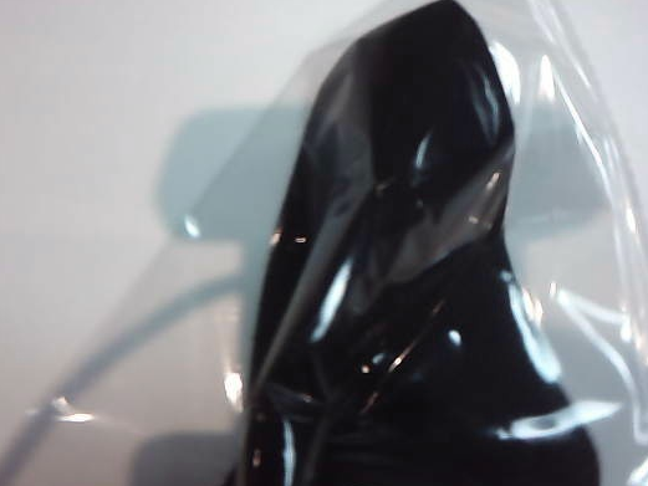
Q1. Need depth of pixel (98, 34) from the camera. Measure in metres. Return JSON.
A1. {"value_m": 0.107}

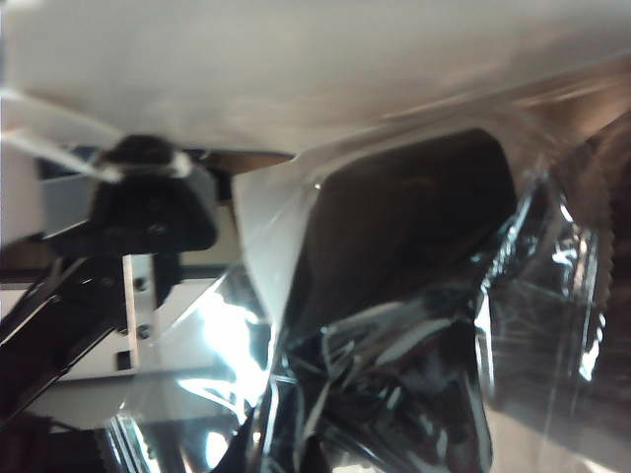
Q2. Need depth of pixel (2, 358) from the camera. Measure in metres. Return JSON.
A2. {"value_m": 0.309}

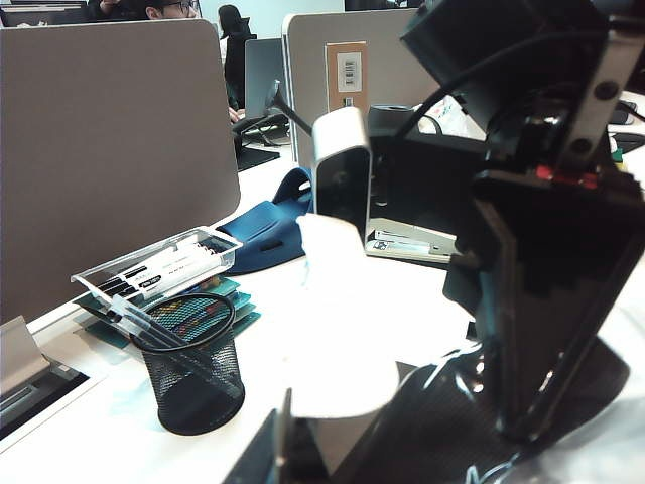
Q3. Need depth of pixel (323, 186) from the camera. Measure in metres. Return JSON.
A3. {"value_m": 0.194}

